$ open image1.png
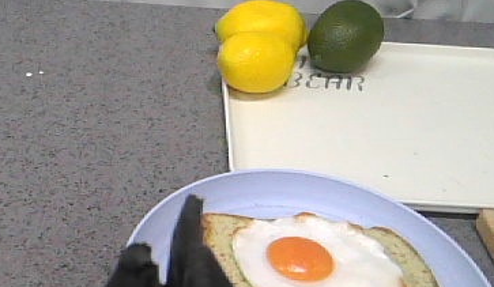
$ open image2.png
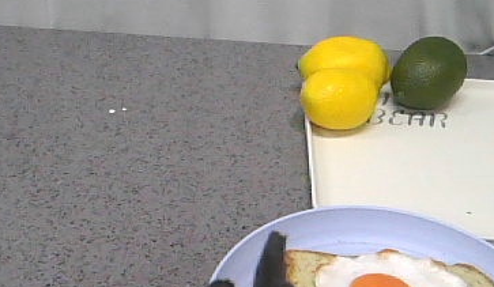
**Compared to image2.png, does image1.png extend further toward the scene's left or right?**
right

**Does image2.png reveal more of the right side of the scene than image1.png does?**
no

